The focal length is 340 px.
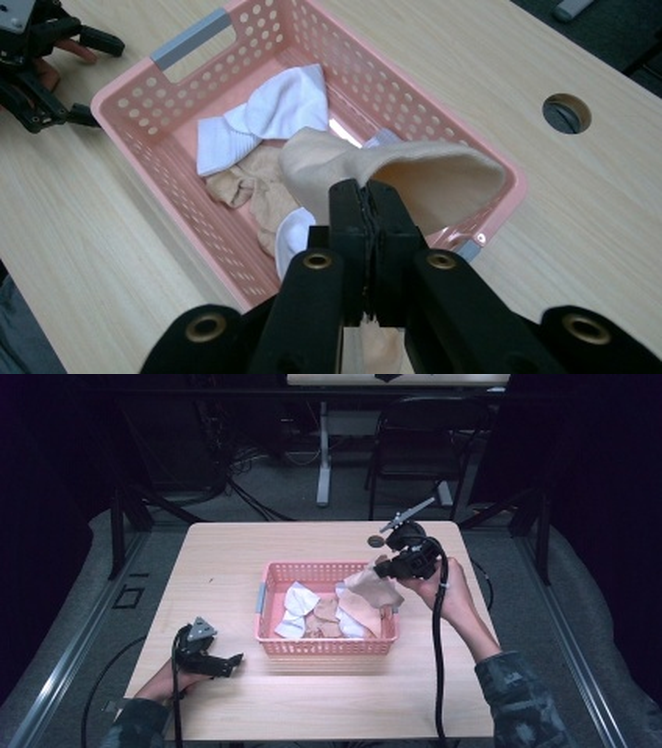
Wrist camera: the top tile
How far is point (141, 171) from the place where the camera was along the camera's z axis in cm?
25.4

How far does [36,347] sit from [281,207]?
266 millimetres

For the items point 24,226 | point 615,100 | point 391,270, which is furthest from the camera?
point 615,100

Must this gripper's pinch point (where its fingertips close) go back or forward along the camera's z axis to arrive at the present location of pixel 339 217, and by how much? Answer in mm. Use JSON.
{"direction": "back", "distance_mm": 27}

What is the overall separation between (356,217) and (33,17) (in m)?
0.42

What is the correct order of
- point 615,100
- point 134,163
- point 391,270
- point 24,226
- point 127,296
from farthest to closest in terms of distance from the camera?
point 615,100, point 24,226, point 127,296, point 134,163, point 391,270

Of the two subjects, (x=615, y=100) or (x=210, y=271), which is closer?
(x=210, y=271)

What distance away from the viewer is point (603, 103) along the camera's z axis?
35.5 centimetres

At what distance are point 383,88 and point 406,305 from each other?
256 mm

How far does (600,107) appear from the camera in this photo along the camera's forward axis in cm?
35.4

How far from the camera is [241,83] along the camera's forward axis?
0.37 meters

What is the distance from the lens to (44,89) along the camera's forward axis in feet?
1.03

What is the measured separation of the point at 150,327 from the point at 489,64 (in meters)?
0.43

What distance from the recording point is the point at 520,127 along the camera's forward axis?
0.35 m

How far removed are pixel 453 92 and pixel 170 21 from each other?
346 mm

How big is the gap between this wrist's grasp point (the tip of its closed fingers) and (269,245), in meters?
0.21

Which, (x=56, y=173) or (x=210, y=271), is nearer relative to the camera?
(x=210, y=271)

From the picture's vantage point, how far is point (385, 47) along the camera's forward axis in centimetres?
38.6

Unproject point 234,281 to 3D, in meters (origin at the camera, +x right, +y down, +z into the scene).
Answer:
(-0.065, 0.065, 0.231)

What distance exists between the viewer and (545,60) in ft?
1.23

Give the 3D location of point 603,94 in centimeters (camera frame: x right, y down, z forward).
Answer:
(29.1, -9.9, 35.9)

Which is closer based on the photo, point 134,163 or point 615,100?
point 134,163

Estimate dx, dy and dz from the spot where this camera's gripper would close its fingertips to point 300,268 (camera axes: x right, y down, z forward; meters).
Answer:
(-0.015, 0.010, -0.043)

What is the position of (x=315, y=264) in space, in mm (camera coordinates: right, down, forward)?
(-3, 17, 73)

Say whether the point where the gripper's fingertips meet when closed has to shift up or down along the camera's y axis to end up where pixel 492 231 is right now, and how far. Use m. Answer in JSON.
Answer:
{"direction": "down", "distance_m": 0.024}

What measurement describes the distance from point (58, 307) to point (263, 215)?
20.2cm

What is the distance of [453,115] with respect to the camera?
26.3cm
